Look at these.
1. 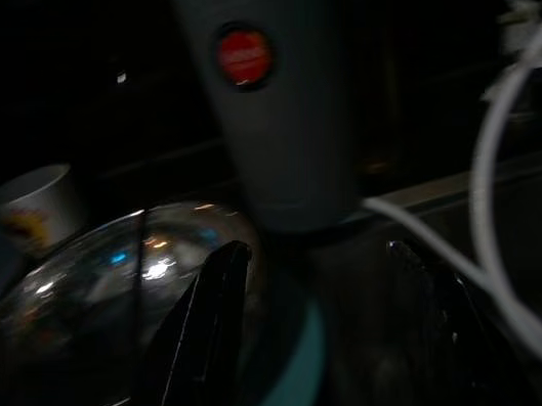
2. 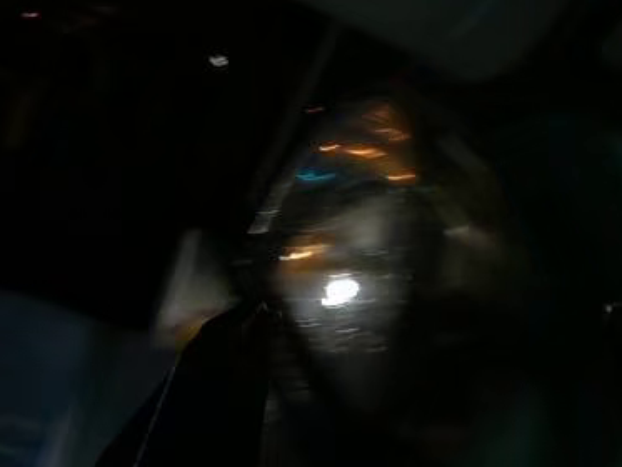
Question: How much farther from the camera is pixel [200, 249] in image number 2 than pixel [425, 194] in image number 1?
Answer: 2.7 inches.

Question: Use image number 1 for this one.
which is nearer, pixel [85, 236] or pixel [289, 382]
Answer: Pixel [289, 382].

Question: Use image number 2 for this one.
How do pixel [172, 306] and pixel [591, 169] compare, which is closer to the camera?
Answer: Pixel [591, 169].

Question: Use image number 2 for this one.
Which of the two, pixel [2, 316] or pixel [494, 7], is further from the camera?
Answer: Pixel [2, 316].

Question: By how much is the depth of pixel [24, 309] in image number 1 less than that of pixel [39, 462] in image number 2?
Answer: 3.6 inches.

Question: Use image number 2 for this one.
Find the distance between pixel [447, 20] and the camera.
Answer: 10.4 inches.

